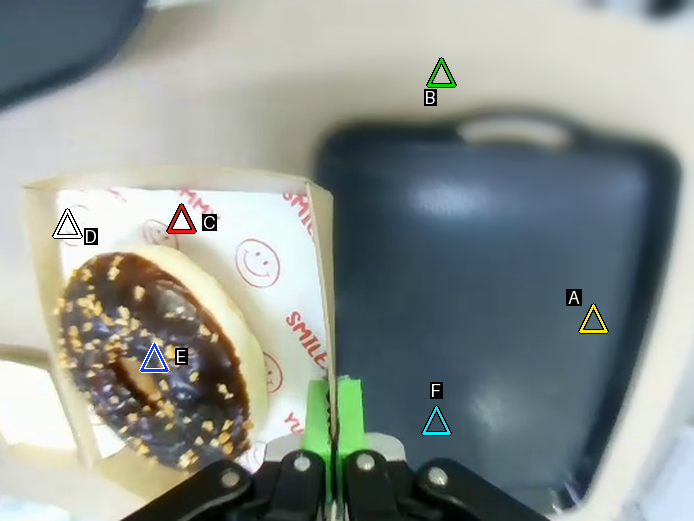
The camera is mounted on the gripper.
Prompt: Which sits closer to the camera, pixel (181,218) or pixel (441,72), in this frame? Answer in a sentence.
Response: That would be pixel (181,218).

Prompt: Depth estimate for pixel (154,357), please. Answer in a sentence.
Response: Pixel (154,357) sits about 14.2 cm away.

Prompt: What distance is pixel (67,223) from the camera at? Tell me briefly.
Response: Looks like 15.5 cm.

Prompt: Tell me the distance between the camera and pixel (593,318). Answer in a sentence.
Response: The camera is 35.7 cm from pixel (593,318).

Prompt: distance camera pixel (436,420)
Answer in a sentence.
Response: It's roughly 39.7 cm from the lens.

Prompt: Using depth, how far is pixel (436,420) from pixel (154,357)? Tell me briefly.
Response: approx 31.3 cm

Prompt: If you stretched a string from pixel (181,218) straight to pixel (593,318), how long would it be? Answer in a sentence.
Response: The distance is about 34.4 cm.

